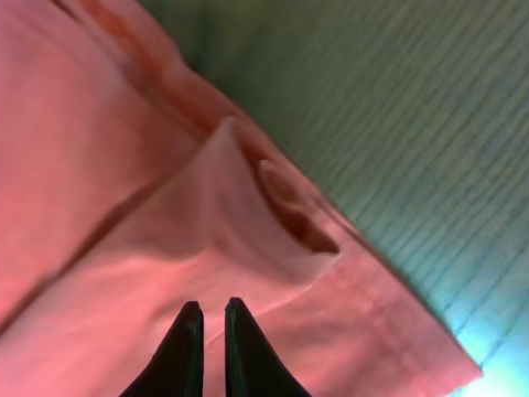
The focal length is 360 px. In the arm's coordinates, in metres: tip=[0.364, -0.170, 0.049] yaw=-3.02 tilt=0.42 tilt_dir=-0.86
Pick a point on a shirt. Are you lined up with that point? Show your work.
Shirt: pixel (28, 165)
Going straight down, the gripper lands at: (243, 271)
Offset right in the picture ≈ -0.108 m
Offset up in the picture ≈ 0.042 m
Picture right, in the arm's axes = (cos(yaw), sin(yaw)) = (cos(-3.02), sin(-3.02)) = (-0.993, -0.121)
Picture up, in the arm's axes = (-sin(yaw), cos(yaw)) = (0.121, -0.993)
Move = offset right × picture right + offset up × picture up = -0.108 × (-0.993, -0.121) + 0.042 × (0.121, -0.993) = (0.112, -0.029) m
New position = tip + move = (0.364, -0.170) + (0.112, -0.029) = (0.476, -0.199) m
Length of the move = √(0.112² + (-0.029)²) = 0.116 m
Lined up (within 0.02 m)? 0.116 ≥ 0.02, so no
